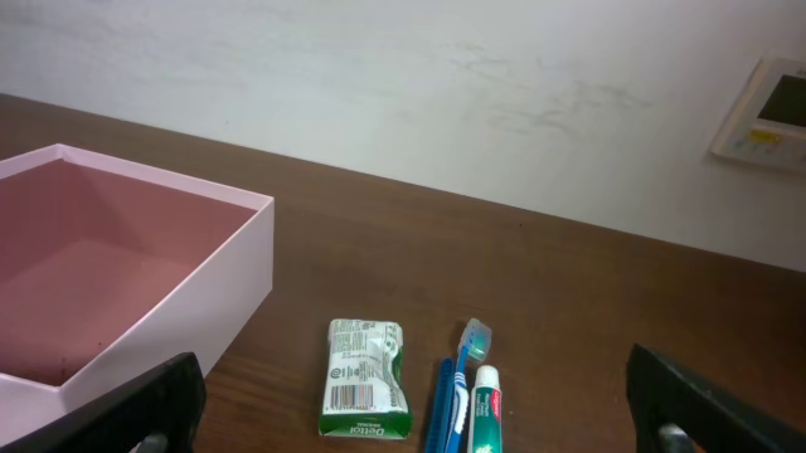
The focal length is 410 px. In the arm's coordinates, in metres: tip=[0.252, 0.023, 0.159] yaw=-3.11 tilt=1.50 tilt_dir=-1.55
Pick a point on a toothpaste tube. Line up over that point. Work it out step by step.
Toothpaste tube: at (485, 409)
Going straight down, the gripper lands: below the image
Gap right in the image ≈ 0.085 m
Gap up in the image ≈ 0.111 m
Image right, in the arm's axes = (cos(yaw), sin(yaw)) = (cos(-3.11), sin(-3.11)) = (-1.000, -0.032)
Image up, in the arm's axes = (-sin(yaw), cos(yaw)) = (0.032, -1.000)
Move = gap right · image right + gap up · image up = 0.085 · (-1.000, -0.032) + 0.111 · (0.032, -1.000) = (-0.081, -0.114) m
New position = tip + move = (0.252, 0.023) + (-0.081, -0.114) = (0.171, -0.091) m
Distance to move = √((-0.081)² + (-0.114)²) = 0.140 m
Lined up before the move (within 0.02 m)? 0.140 ≥ 0.02, so no
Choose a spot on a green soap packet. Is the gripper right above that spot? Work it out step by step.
Green soap packet: at (365, 376)
Going straight down, the gripper lands: below the image
Gap right in the image ≈ 0.002 m
Gap up in the image ≈ 0.114 m
Image right, in the arm's axes = (cos(yaw), sin(yaw)) = (cos(-3.11), sin(-3.11)) = (-1.000, -0.032)
Image up, in the arm's axes = (-sin(yaw), cos(yaw)) = (0.032, -1.000)
Move = gap right · image right + gap up · image up = 0.002 · (-1.000, -0.032) + 0.114 · (0.032, -1.000) = (0.002, -0.114) m
New position = tip + move = (0.252, 0.023) + (0.002, -0.114) = (0.254, -0.091) m
Distance to move = √(0.002² + (-0.114)²) = 0.114 m
Lined up (within 0.02 m)? 0.114 ≥ 0.02, so no
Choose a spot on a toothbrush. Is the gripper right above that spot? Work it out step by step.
Toothbrush: at (460, 376)
Going straight down, the gripper lands: below the image
Gap right in the image ≈ 0.073 m
Gap up in the image ≈ 0.145 m
Image right, in the arm's axes = (cos(yaw), sin(yaw)) = (cos(-3.11), sin(-3.11)) = (-1.000, -0.032)
Image up, in the arm's axes = (-sin(yaw), cos(yaw)) = (0.032, -1.000)
Move = gap right · image right + gap up · image up = 0.073 · (-1.000, -0.032) + 0.145 · (0.032, -1.000) = (-0.068, -0.147) m
New position = tip + move = (0.252, 0.023) + (-0.068, -0.147) = (0.184, -0.124) m
Distance to move = √((-0.068)² + (-0.147)²) = 0.162 m
Lined up (within 0.02 m)? 0.162 ≥ 0.02, so no
